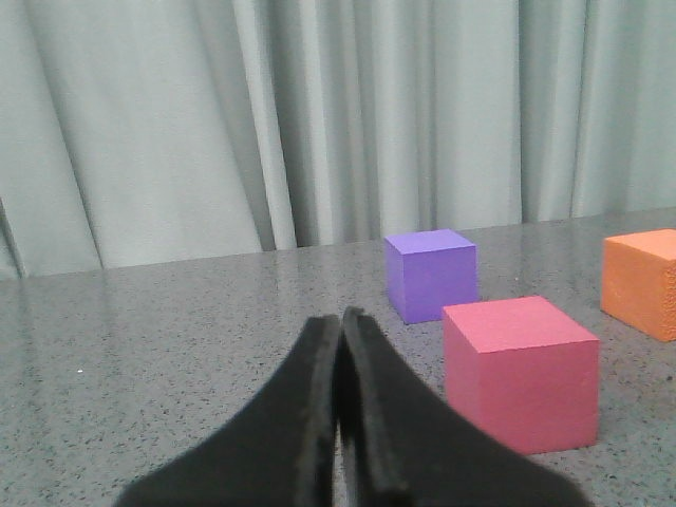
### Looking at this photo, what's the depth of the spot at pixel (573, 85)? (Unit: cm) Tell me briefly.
Along the camera's viewing axis, the spot at pixel (573, 85) is 66.6 cm out.

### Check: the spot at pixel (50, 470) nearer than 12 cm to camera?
No

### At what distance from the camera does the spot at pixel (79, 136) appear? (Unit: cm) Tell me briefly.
The spot at pixel (79, 136) sits 62.2 cm from the camera.

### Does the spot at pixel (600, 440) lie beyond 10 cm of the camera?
Yes

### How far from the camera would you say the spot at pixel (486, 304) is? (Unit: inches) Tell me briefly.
In camera coordinates, the spot at pixel (486, 304) has a depth of 11.7 in.

